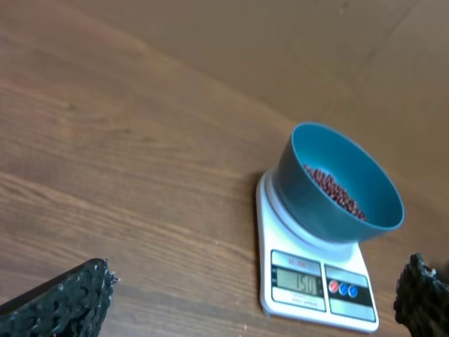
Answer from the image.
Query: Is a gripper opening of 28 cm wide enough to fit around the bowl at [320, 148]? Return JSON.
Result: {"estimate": true}
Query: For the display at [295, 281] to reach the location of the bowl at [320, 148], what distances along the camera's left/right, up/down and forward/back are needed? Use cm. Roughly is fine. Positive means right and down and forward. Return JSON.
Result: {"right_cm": 5, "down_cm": -15, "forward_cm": 12}
